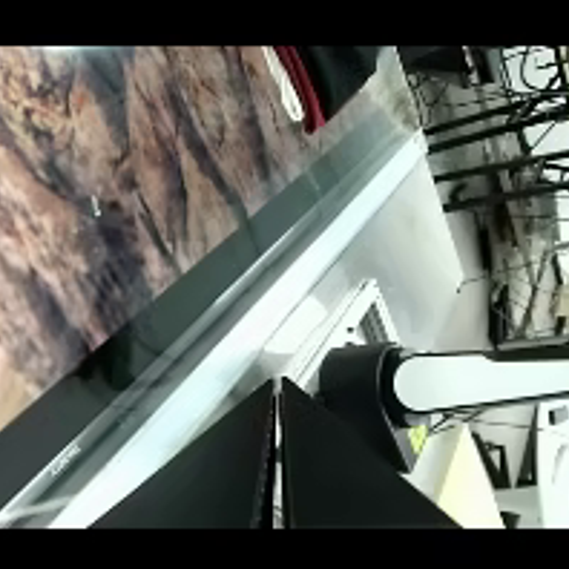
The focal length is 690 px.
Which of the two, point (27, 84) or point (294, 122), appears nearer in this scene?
point (27, 84)

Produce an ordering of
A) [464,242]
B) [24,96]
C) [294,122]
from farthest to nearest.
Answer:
1. [464,242]
2. [294,122]
3. [24,96]

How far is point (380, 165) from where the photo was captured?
3.262 ft

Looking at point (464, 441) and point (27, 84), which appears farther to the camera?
point (464, 441)

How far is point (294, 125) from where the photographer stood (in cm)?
80.3

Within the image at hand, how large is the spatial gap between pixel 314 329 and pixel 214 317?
0.160 m

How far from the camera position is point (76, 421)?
50.7cm

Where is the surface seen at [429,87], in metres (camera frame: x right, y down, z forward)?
(0.707, -0.961, 3.394)

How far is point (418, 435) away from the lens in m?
0.740

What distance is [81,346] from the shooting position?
51.8 centimetres

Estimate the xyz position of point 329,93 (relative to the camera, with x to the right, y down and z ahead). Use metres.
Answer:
(0.053, -0.228, 0.826)

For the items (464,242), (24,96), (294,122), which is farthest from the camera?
(464,242)

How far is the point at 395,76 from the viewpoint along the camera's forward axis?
1071 millimetres

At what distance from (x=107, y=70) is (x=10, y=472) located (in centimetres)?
32.3

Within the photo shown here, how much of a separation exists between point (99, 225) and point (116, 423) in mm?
156

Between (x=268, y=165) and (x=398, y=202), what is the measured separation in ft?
1.062

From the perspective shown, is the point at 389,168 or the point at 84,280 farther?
the point at 389,168

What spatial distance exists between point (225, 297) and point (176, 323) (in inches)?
3.01

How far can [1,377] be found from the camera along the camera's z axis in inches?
17.99

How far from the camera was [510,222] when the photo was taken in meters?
4.272

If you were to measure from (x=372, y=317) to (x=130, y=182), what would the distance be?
406 mm

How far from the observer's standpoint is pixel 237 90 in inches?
28.21

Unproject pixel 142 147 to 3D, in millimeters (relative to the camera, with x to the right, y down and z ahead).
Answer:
(-122, -117, 592)
